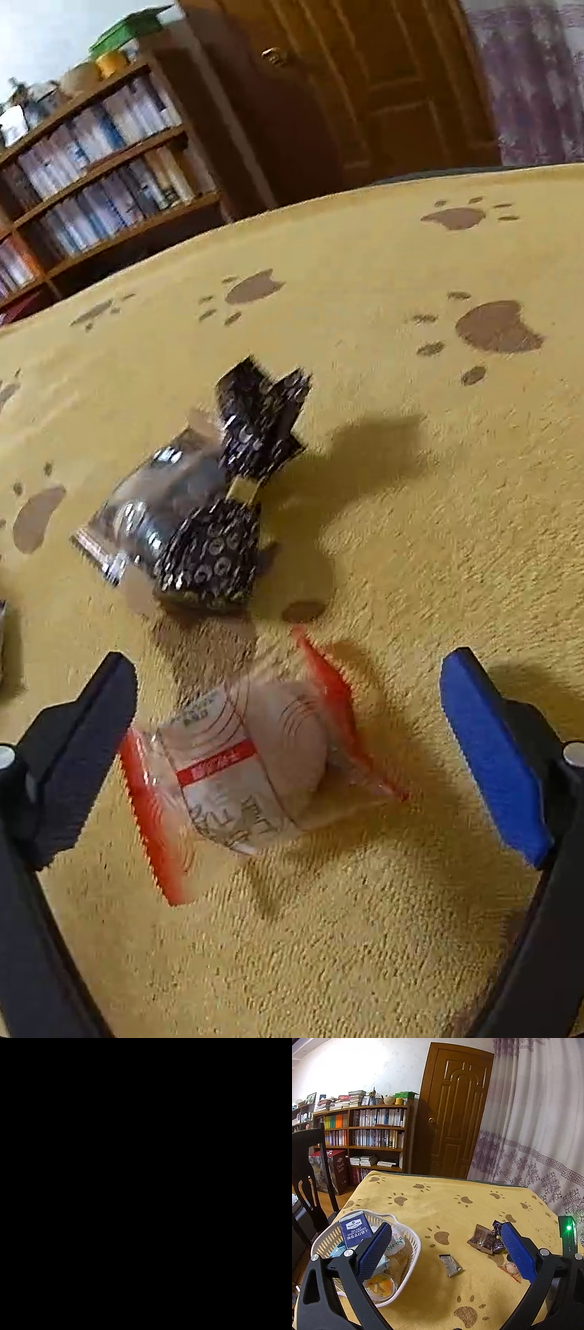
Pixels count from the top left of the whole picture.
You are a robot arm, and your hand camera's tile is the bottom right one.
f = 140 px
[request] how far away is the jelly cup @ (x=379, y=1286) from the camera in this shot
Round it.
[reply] Maybe 0.14 m.
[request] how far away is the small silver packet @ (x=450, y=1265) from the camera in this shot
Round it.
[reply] Maybe 0.23 m.
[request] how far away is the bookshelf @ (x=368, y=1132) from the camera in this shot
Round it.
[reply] Maybe 1.51 m.
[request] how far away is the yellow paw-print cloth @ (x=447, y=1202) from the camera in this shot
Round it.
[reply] Maybe 0.45 m.
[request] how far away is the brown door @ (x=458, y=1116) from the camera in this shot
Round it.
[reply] Maybe 1.58 m.
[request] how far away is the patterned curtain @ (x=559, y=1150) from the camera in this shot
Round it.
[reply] Maybe 0.54 m.
